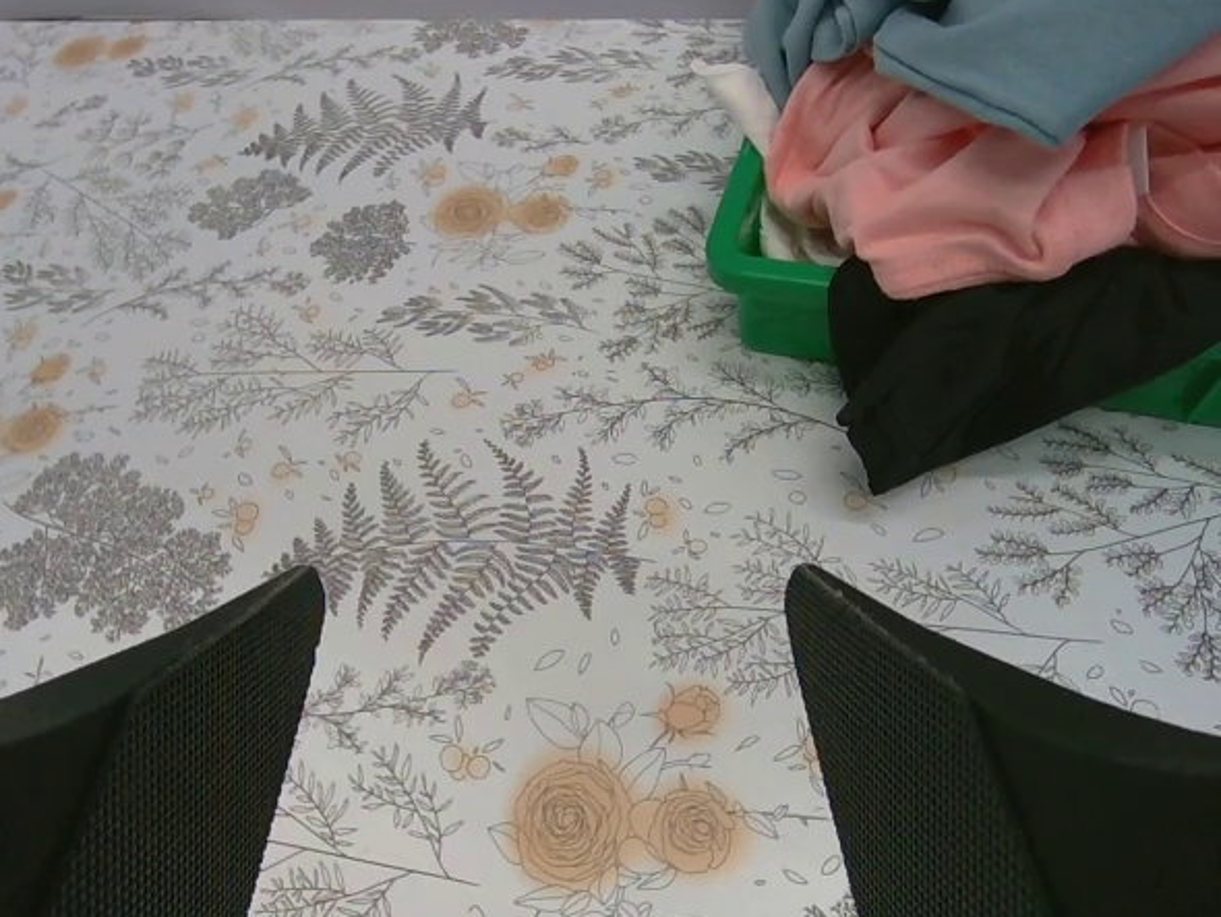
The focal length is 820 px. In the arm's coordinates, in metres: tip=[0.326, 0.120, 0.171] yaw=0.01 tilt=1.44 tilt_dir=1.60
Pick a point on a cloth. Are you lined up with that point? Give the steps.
Cloth: pixel (953, 373)
Spot straight below the gripper: (628, 779)
Error right in the picture ≈ 0.120 m
Error up in the picture ≈ 0.114 m
Picture right, in the arm's axes = (cos(yaw), sin(yaw)) = (cos(0.01), sin(0.01)) = (1.000, 0.010)
Picture up, in the arm's axes = (-sin(yaw), cos(yaw)) = (-0.010, 1.000)
Move = error right × picture right + error up × picture up = 0.120 × (1.000, 0.010) + 0.114 × (-0.010, 1.000) = (0.119, 0.115) m
Target = tip + move = (0.326, 0.120) + (0.119, 0.115) = (0.445, 0.235) m
Length of the move = √(0.119² + 0.115²) = 0.165 m
Lined up (within 0.02 m)? 0.165 ≥ 0.02, so no
